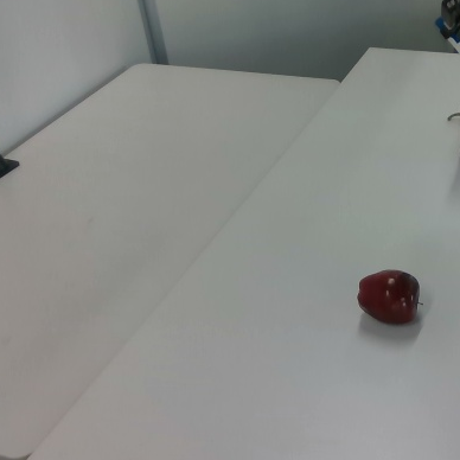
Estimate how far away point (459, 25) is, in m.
1.32
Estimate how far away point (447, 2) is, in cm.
122.8
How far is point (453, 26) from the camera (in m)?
1.30
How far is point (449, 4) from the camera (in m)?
1.23
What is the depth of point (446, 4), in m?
1.23
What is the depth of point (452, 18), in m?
1.26
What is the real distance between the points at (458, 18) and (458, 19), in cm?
0.2
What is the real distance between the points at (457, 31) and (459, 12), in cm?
6.4
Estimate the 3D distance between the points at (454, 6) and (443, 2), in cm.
2.0
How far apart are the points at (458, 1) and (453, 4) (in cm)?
1.0
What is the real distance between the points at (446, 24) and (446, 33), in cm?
2.0
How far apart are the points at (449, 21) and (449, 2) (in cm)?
4.3
